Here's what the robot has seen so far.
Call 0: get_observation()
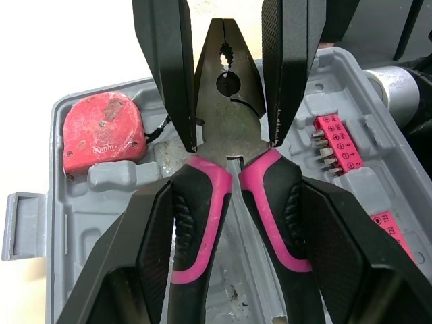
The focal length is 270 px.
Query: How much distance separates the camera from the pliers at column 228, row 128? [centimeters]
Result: 9.6
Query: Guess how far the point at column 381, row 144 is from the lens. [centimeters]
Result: 18.4
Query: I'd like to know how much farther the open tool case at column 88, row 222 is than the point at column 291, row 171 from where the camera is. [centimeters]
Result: 8.8
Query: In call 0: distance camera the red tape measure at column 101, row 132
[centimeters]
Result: 19.1
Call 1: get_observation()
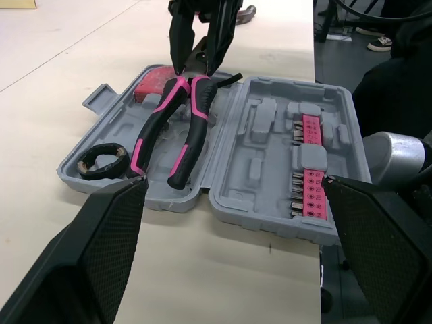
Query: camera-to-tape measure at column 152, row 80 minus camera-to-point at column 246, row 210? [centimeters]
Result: 12.4
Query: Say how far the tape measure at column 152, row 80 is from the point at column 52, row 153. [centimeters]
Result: 13.3
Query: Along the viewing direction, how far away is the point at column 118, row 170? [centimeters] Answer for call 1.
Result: 21.6
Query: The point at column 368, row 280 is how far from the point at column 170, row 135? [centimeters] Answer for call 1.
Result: 21.7
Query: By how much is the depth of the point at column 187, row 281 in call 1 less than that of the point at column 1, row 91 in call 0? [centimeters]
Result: 7.0
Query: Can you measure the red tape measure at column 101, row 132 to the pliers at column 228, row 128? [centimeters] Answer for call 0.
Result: 12.9
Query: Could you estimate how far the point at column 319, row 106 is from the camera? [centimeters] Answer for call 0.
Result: 19.8
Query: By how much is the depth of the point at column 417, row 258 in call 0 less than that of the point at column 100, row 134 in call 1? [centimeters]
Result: 9.3
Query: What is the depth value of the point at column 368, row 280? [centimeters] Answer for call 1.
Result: 7.4
